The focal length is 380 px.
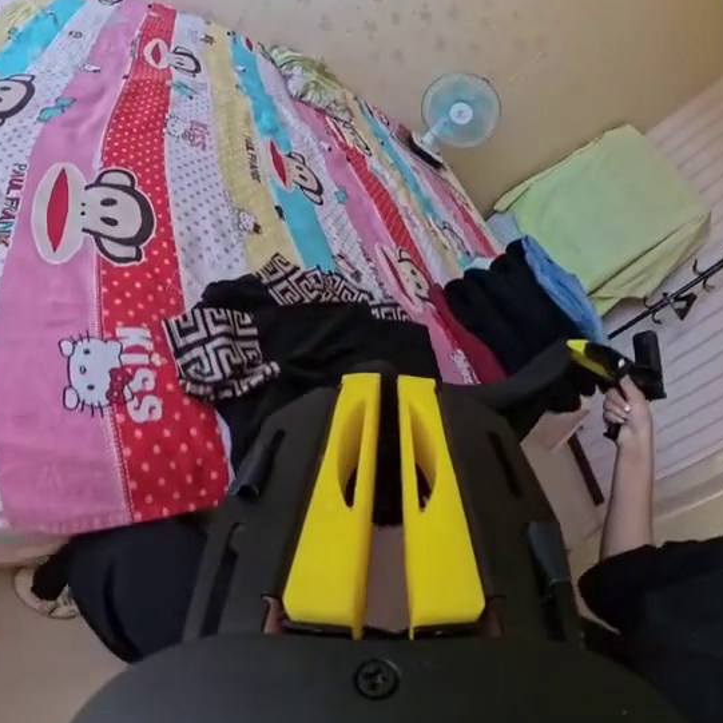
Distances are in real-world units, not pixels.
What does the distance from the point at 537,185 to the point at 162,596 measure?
2.836 m

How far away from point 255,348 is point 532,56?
2186 millimetres

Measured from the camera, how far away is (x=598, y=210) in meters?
2.021

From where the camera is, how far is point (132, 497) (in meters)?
0.308

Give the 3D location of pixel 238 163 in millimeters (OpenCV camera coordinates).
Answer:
(-250, -393, 681)

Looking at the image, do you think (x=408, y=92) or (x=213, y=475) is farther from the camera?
(x=408, y=92)

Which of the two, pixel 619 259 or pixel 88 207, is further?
pixel 619 259

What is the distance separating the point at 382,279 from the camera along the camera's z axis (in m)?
0.812

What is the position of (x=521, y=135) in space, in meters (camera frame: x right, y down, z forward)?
(0.966, -1.430, 1.991)

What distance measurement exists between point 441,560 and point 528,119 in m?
2.566

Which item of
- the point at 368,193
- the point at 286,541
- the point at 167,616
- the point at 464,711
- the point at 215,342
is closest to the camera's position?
the point at 464,711

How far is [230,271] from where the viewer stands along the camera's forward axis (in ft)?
1.728

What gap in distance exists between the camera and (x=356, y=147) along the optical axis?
115.4 centimetres

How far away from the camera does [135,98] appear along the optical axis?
0.582m

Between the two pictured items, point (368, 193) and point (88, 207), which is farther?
point (368, 193)

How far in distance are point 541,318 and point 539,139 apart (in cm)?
200.4

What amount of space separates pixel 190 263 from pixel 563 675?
54.7cm

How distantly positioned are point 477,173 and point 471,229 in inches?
41.26

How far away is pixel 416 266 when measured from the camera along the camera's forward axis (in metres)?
0.940

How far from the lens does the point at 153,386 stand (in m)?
0.356

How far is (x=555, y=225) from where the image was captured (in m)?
2.188

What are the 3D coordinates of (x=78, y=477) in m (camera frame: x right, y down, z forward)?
(-0.255, 0.098, 0.274)

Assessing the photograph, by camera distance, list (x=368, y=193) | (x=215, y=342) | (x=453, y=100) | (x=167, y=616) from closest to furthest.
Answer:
(x=167, y=616), (x=215, y=342), (x=368, y=193), (x=453, y=100)
